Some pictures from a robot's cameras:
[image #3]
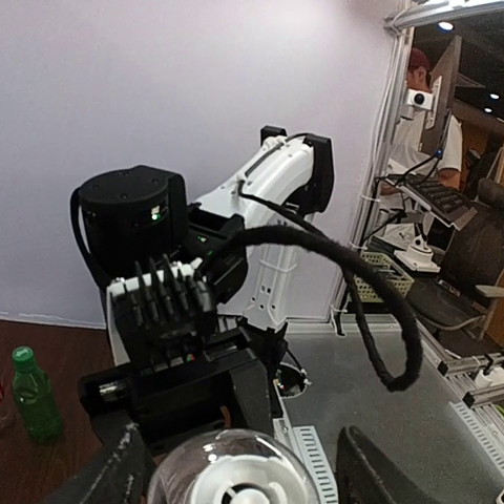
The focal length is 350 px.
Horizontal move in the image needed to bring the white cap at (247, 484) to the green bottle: left.
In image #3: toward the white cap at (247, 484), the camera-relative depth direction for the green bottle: closer
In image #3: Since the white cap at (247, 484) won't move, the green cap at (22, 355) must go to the right in the image to meet it.
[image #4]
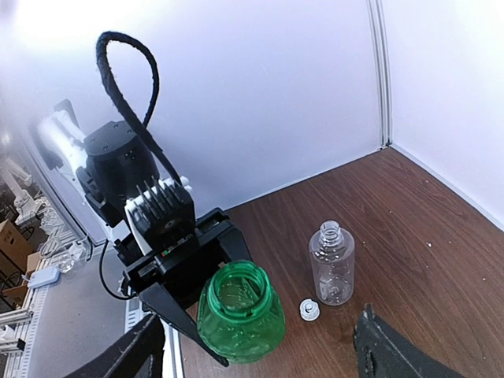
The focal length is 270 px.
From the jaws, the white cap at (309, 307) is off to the right as seen in the photo.
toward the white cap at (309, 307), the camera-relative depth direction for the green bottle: farther
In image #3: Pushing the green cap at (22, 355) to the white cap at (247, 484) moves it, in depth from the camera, closer
